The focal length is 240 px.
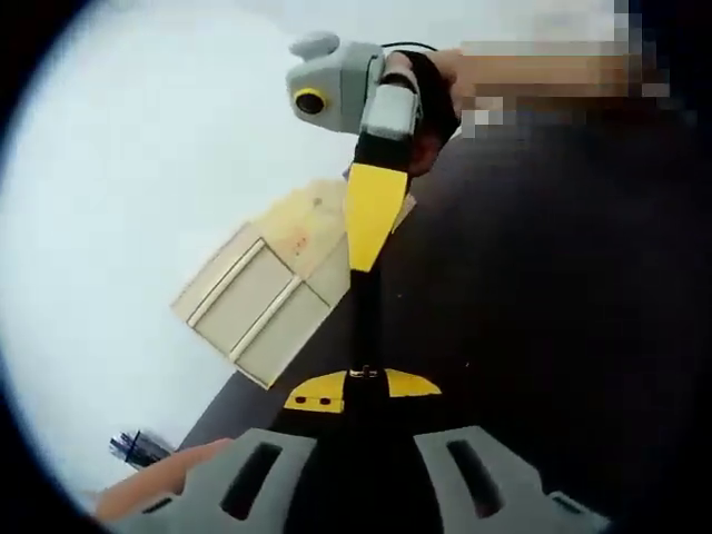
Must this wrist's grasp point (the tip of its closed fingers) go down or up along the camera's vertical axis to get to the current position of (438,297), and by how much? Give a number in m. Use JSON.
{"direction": "up", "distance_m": 0.028}

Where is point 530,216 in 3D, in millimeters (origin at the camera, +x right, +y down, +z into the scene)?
(132, -40, 147)

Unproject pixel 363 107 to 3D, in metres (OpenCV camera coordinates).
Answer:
(0.001, -0.116, 0.143)

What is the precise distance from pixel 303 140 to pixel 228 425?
0.59 metres

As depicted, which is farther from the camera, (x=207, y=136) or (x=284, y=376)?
(x=207, y=136)

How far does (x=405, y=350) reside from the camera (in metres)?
0.15

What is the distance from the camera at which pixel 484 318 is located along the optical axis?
0.12m

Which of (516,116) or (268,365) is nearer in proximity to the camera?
(268,365)

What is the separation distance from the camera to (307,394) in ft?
0.27

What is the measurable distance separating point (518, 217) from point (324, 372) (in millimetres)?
211

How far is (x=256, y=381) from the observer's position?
0.23 m

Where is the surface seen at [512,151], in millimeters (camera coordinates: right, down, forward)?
(211, -161, 250)

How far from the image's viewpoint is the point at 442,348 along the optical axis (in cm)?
12.8

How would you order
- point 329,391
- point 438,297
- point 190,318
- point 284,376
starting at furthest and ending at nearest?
point 284,376, point 190,318, point 438,297, point 329,391

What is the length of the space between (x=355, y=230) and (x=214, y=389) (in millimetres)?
473

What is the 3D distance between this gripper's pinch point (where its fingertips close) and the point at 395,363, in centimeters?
3.6

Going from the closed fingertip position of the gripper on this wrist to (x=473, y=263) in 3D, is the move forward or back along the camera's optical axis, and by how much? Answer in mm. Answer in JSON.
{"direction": "forward", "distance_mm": 40}

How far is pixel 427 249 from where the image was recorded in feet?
0.76

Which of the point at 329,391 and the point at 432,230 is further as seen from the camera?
the point at 432,230

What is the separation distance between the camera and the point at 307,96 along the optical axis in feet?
0.45

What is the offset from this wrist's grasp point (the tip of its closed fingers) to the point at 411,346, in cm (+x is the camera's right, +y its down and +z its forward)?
(3.6, 0.2, 2.4)

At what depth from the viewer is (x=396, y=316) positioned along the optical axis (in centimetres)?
18.6

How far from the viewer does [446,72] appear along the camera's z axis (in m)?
0.12

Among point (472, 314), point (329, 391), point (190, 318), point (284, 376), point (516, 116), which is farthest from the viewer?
point (516, 116)

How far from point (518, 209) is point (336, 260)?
0.21 metres

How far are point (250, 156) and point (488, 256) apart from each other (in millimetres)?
493

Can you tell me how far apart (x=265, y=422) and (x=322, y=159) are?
53.8 centimetres
